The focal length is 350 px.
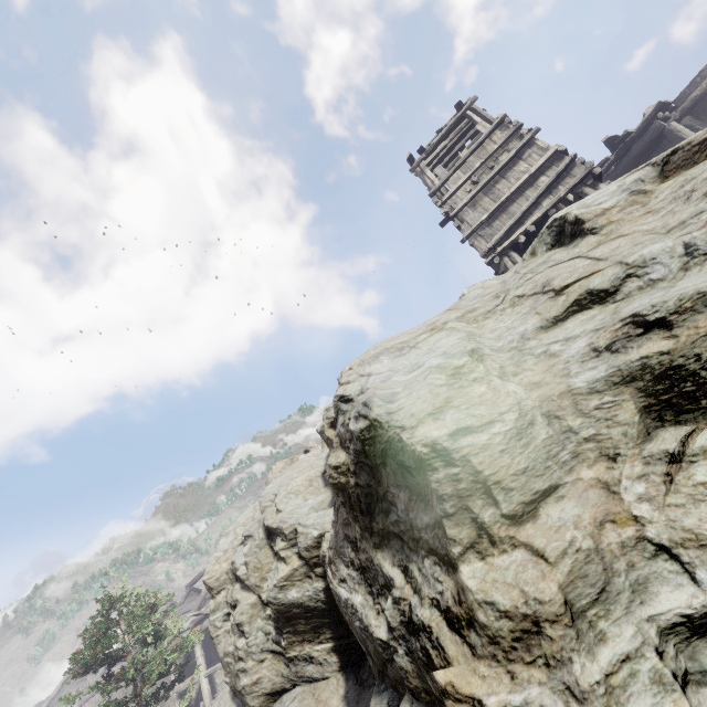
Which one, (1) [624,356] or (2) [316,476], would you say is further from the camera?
(2) [316,476]

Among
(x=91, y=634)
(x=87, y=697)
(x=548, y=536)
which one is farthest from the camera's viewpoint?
(x=87, y=697)

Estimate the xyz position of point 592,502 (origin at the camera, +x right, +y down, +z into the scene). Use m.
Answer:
(1.43, 0.89, 2.11)

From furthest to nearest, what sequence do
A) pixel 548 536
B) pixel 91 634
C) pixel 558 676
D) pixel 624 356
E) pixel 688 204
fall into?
1. pixel 91 634
2. pixel 688 204
3. pixel 624 356
4. pixel 548 536
5. pixel 558 676

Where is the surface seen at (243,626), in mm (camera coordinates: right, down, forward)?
(-2072, 5154, 6664)

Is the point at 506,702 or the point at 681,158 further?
the point at 681,158

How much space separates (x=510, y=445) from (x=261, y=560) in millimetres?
6648

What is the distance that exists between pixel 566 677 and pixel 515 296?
3.13 m

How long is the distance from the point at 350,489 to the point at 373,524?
1.22ft

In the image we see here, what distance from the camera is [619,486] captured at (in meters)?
2.11

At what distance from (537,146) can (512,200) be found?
1.77m

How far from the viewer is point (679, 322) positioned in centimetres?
217

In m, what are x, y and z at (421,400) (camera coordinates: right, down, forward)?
(0.48, 0.33, 2.47)

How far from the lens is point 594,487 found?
216 centimetres

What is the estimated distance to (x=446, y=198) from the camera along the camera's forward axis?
42.4 ft

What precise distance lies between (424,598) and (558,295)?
2665 mm

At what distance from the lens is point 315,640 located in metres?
5.95

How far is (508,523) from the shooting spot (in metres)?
2.10

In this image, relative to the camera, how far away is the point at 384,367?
11.7 ft

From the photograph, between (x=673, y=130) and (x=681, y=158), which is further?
(x=673, y=130)

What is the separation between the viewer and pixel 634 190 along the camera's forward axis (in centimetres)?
368

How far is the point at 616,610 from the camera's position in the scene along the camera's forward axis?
174 cm

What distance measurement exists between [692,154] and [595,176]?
8.42m
